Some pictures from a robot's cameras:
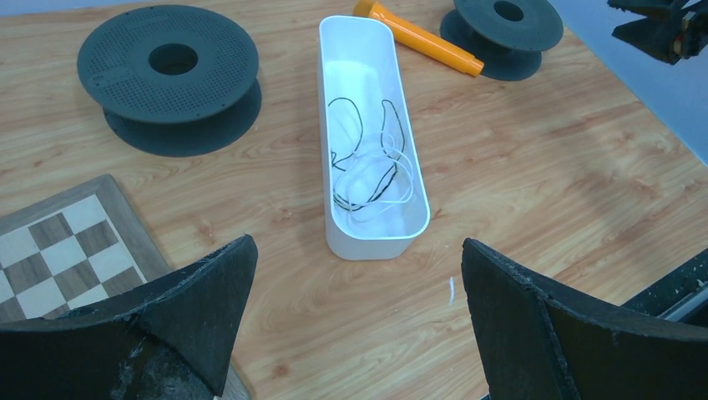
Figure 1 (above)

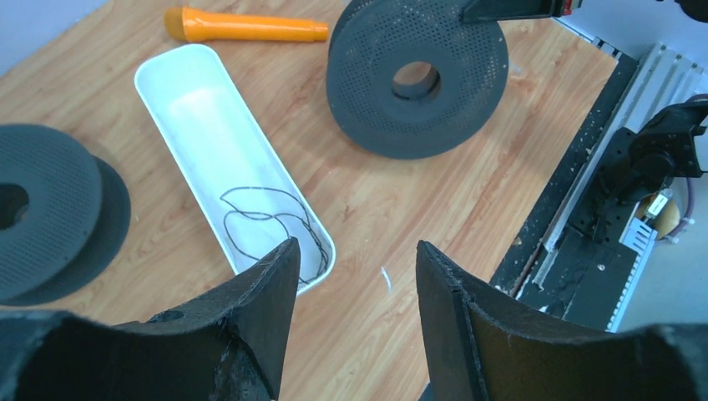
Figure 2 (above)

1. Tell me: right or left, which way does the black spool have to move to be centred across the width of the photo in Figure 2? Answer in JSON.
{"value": "right"}
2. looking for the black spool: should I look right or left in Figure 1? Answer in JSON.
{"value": "left"}
